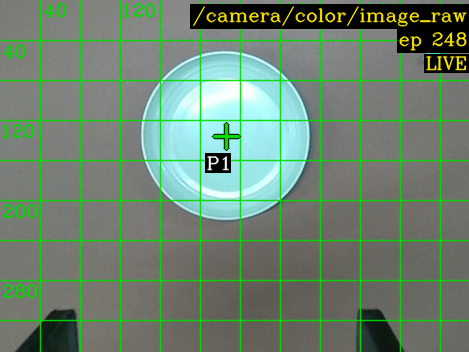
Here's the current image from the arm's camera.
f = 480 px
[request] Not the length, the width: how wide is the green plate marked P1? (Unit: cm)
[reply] About 19.8 cm
